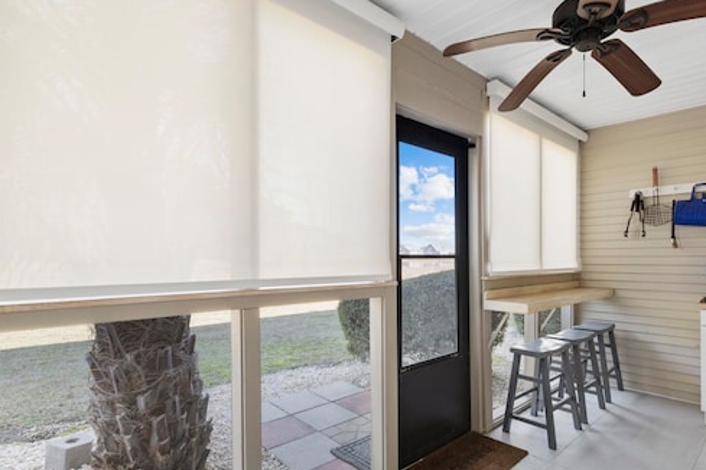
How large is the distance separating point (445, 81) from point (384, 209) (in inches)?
44.8

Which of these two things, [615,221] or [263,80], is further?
[615,221]

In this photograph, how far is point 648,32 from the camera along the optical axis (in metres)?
2.30

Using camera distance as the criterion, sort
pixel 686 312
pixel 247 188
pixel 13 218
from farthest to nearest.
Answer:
1. pixel 686 312
2. pixel 247 188
3. pixel 13 218

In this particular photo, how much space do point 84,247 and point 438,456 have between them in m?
2.41

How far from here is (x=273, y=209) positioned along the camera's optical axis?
185cm

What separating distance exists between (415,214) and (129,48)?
5.83 ft

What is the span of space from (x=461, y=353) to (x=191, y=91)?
2454mm

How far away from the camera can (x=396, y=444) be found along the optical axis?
2.33m

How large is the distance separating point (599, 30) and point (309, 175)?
4.78 ft

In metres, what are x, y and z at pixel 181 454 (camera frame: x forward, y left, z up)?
(1.98, 0.83, -1.08)

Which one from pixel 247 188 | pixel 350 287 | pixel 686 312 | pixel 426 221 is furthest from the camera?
pixel 686 312

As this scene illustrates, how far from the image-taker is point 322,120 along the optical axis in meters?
2.05

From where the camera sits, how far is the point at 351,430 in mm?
2701

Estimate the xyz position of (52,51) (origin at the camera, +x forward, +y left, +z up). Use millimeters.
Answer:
(1413, 944, 582)

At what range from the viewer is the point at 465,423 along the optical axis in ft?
9.51

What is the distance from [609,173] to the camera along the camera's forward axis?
3.92 meters

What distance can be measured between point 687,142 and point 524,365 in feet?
8.61

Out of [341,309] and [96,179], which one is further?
[341,309]

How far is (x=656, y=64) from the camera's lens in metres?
2.66

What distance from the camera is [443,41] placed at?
8.49 feet

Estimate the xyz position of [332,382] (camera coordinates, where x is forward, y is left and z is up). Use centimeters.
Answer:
(276, 13, -105)

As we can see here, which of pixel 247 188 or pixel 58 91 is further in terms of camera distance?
pixel 247 188
